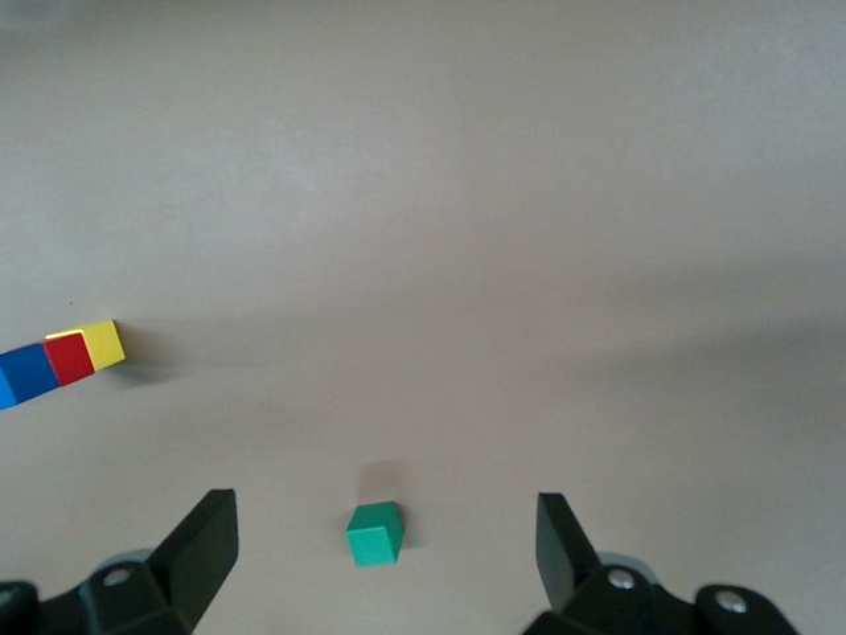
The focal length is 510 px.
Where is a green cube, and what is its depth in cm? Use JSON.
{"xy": [374, 529], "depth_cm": 56.5}
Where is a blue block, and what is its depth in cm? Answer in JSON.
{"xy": [28, 376], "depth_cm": 49.1}
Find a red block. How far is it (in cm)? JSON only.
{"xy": [69, 356], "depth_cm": 53.6}
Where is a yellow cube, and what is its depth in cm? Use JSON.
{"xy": [101, 338], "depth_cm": 57.7}
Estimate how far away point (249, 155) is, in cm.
53.2
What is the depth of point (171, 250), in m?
0.568
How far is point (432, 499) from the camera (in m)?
0.598
